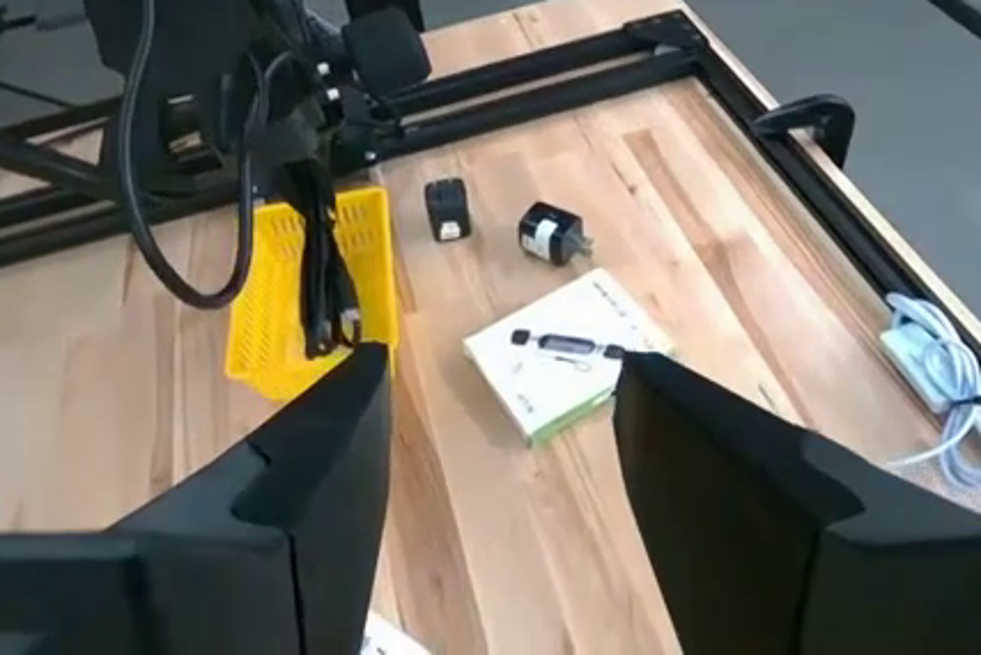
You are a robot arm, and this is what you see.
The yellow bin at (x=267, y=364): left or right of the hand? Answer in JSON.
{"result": "left"}
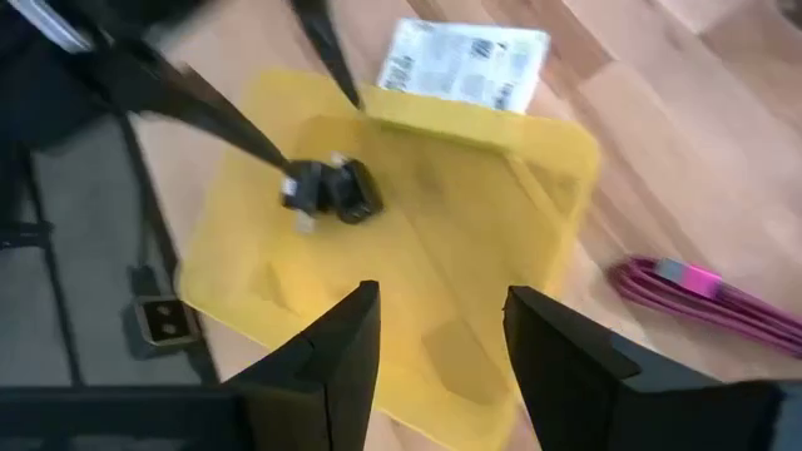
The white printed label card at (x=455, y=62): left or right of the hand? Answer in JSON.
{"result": "right"}
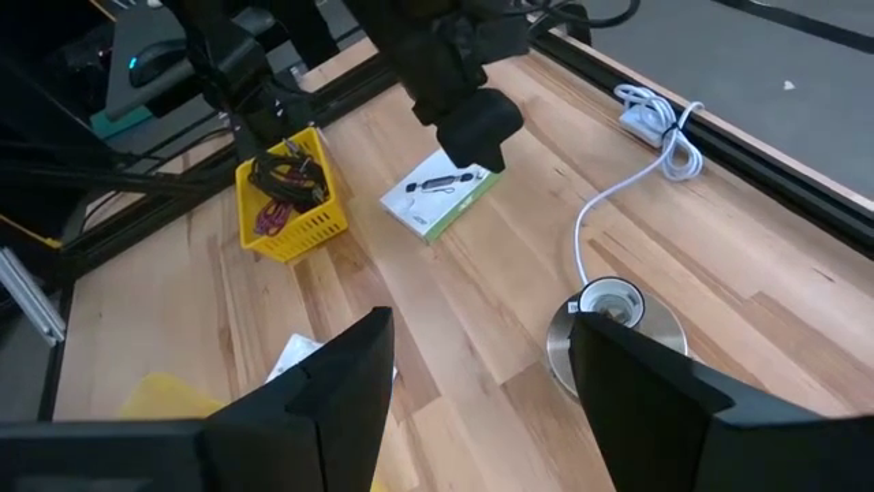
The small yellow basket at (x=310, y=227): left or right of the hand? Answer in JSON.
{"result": "left"}
